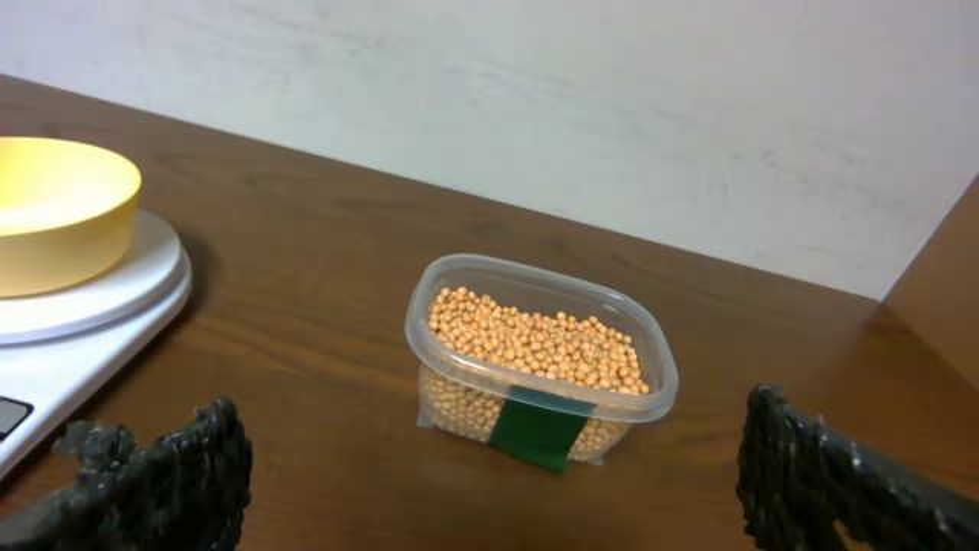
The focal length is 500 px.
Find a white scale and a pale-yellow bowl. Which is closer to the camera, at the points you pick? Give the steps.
White scale: pixel (77, 329), depth: about 26.2 cm
Pale-yellow bowl: pixel (69, 182), depth: about 31.2 cm
Depths: 26.2 < 31.2
Closer to the camera: white scale
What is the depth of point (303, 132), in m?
0.590
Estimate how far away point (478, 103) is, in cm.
56.6
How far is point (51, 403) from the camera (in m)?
0.236
